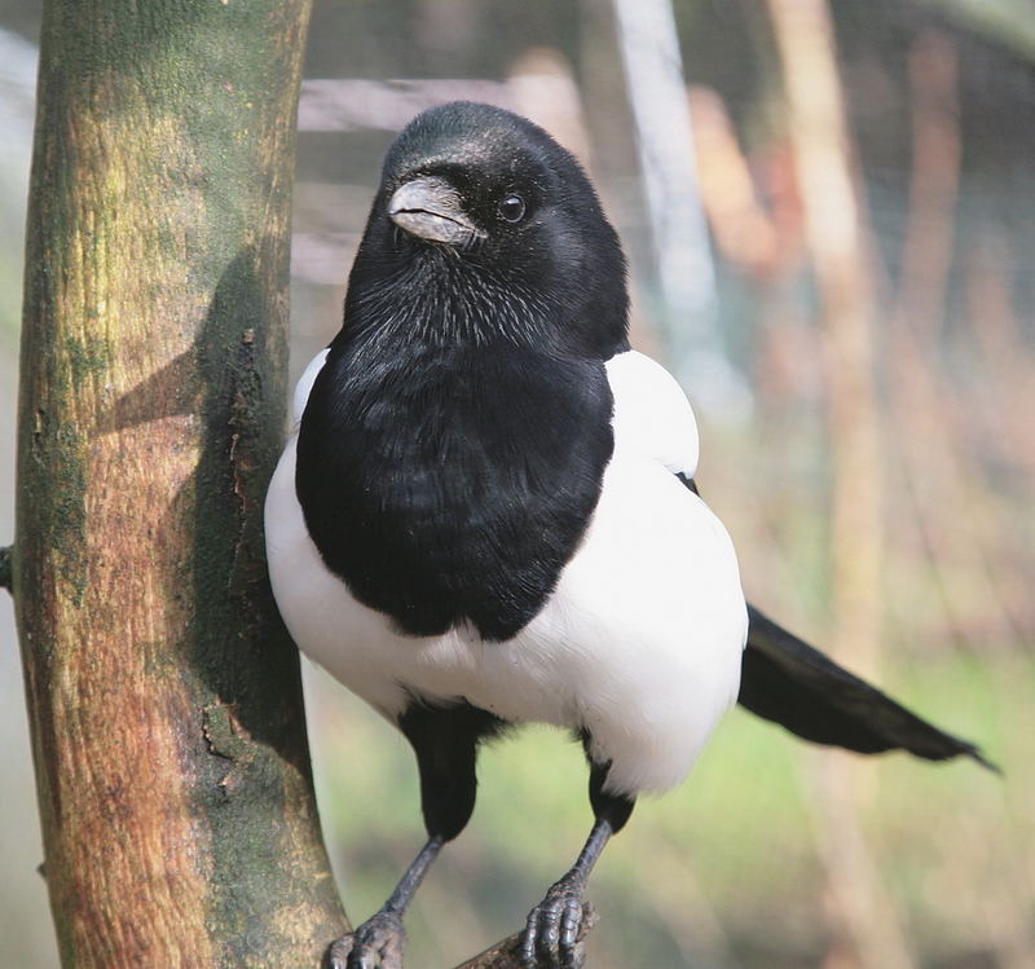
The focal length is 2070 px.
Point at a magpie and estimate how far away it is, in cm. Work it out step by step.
Location: (524, 516)
Edges: (408, 128), (576, 963)
Size in pixels = sqrt((576 - 408)^2 + (963 - 128)^2) = 852 px
Real size ≈ 22.0 cm
Depth = focal length * real size / size in pixels = 2070 * 22.0 / 852 = 53.5 cm
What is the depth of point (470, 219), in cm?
53.5
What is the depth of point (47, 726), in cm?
53.5
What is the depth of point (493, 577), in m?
0.52
